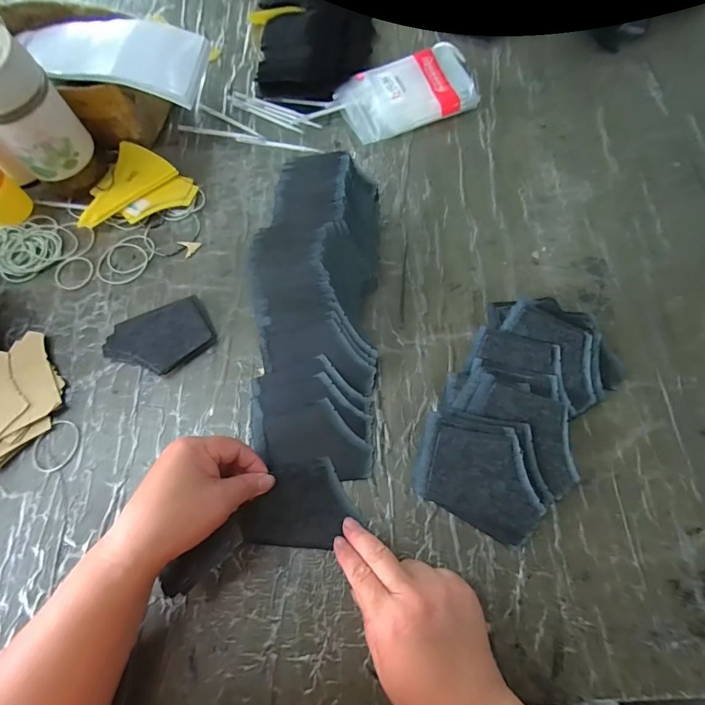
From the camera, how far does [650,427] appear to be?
1.229ft

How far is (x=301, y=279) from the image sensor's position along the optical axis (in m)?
0.39

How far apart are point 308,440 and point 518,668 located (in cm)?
24.0

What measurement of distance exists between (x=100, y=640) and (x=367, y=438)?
23.4cm

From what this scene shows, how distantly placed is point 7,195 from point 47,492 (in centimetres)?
34.2

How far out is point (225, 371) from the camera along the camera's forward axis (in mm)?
408

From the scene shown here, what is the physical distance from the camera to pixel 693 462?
0.36m

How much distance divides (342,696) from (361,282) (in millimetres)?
350

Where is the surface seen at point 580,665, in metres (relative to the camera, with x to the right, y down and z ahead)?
(0.175, 0.240, 0.309)

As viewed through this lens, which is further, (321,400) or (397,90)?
(397,90)

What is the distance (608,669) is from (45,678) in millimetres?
385

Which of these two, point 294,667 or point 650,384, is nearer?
point 294,667

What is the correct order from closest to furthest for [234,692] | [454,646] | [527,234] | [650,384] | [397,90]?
[454,646]
[234,692]
[650,384]
[527,234]
[397,90]

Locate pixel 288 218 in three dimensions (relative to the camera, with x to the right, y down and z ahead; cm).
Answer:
(-6.6, -13.7, 41.1)

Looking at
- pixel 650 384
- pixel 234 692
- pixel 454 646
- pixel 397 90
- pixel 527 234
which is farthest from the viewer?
pixel 397 90

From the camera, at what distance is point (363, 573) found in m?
0.30

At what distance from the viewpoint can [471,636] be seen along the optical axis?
272mm

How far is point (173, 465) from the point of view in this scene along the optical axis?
297 millimetres

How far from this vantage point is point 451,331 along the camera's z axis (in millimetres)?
419

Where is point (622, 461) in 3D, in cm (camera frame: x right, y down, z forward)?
(24.4, 9.9, 36.5)

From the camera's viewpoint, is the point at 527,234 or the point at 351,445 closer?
the point at 351,445

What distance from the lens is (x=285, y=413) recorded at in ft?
1.26

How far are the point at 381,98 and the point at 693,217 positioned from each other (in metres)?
0.39
